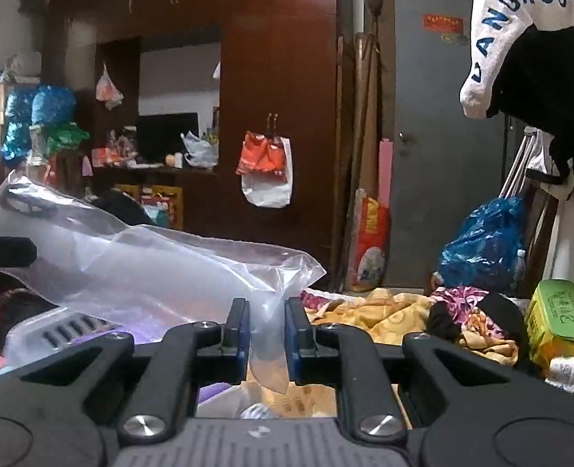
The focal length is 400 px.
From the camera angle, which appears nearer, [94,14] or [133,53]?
[94,14]

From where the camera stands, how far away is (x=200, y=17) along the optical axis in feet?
8.071

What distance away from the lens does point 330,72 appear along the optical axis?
2.282m

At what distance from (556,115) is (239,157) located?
1988mm

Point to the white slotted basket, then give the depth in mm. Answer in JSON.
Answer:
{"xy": [55, 329], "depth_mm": 320}

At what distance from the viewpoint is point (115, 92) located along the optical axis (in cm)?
302.6

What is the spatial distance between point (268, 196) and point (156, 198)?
0.869m

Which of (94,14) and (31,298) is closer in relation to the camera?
(31,298)

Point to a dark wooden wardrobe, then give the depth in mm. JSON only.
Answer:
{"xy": [271, 78], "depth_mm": 2409}

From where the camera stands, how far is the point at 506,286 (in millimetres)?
1360

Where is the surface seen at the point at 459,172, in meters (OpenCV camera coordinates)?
(1.138, -0.390, 2.472)

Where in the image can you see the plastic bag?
(141, 267)

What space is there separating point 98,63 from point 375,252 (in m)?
2.627

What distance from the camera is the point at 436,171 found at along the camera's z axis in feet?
8.238

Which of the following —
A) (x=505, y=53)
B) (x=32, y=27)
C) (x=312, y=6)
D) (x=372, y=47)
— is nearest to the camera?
(x=505, y=53)

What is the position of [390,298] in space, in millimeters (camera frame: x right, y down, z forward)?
(320, 201, 1217)

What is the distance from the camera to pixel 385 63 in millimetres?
2564

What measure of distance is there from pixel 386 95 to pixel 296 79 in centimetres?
66.0

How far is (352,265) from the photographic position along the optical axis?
2648mm

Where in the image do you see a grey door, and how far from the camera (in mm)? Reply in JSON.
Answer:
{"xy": [427, 153], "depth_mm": 2499}

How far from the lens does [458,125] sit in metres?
2.406
